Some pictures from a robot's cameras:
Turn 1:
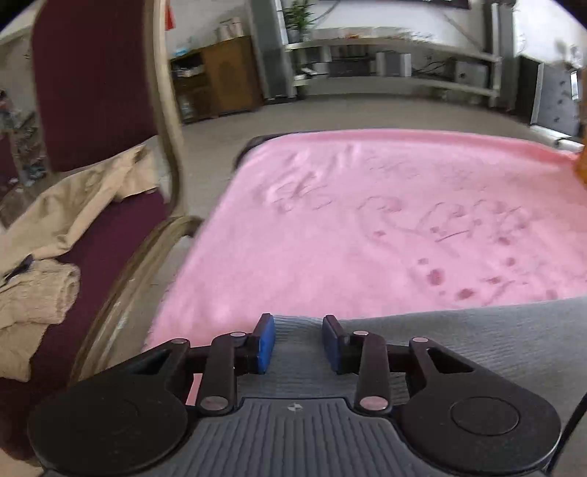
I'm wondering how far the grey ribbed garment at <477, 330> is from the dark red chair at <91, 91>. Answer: 53 centimeters
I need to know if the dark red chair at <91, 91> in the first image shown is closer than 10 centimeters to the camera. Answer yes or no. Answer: No
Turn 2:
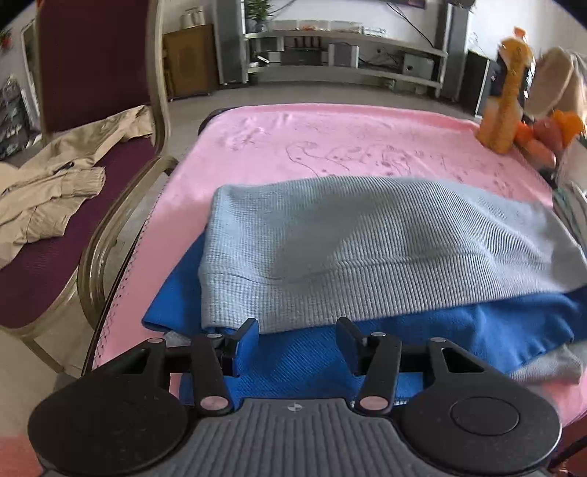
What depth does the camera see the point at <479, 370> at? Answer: 7 centimeters
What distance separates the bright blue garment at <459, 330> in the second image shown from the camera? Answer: 16 centimeters
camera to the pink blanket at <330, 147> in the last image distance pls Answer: 39 centimeters
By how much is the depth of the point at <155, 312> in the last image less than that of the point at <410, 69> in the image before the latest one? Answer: 135 centimeters
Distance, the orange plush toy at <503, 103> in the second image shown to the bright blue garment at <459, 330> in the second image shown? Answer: 50 centimeters
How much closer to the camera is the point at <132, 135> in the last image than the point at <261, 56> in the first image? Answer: 133 centimeters
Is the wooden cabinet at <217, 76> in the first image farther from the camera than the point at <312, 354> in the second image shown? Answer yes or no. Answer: Yes
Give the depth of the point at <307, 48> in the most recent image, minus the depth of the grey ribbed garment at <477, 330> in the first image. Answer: 162 centimeters
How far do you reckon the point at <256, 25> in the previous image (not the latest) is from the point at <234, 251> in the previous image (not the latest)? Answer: 212 centimeters
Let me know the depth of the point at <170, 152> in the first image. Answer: 31 centimeters
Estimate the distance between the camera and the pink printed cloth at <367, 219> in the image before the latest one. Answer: 25 centimeters
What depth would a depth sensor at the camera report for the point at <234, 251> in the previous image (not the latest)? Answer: 24 centimeters
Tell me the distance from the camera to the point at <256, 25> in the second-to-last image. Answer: 146 centimeters
